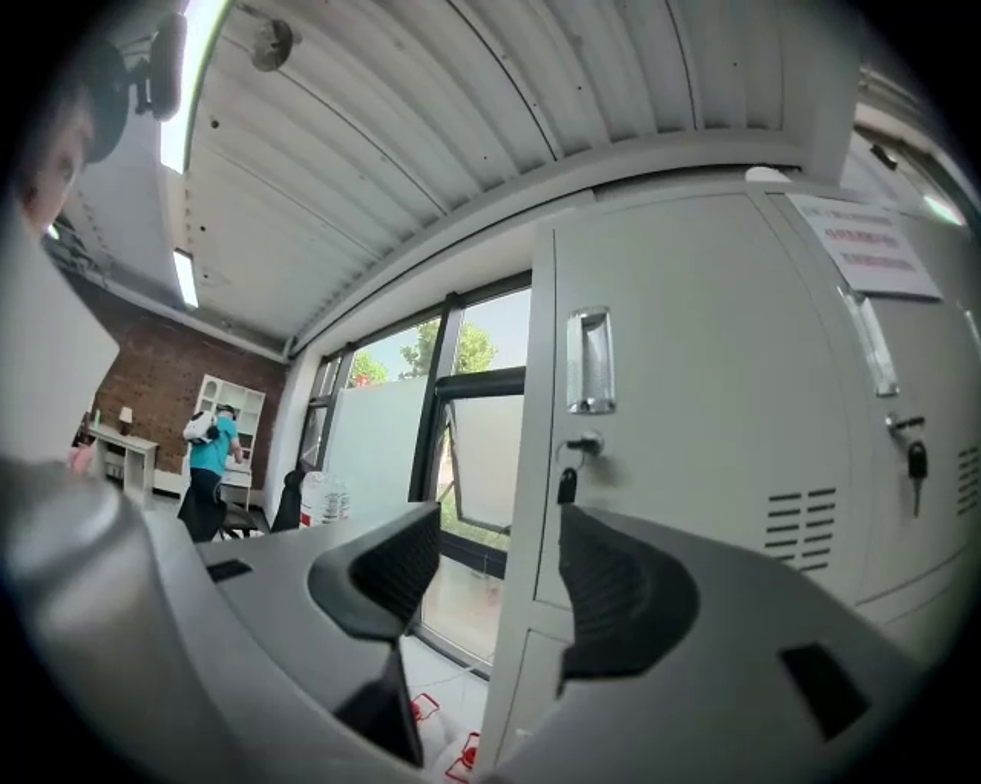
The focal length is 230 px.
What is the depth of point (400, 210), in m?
1.212
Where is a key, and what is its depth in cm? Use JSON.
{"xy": [567, 483], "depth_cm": 17.5}
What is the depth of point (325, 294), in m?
2.077
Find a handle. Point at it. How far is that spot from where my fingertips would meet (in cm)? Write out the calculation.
Where the fingertips would meet: pixel (480, 501), depth ≈ 10.7 cm
Handle: pixel (590, 392), depth ≈ 19.0 cm
Ahead = object depth − fingertip depth = 19.0 − 10.7 = 8.3 cm
Right of the fingertips ≈ 9.0 cm
Down from the fingertips ≈ -5.3 cm
Total distance = √(ahead² + right² + down²) = √(8.3² + 9.0² + (-5.3)²) = 13.3 cm
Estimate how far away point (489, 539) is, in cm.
116.6
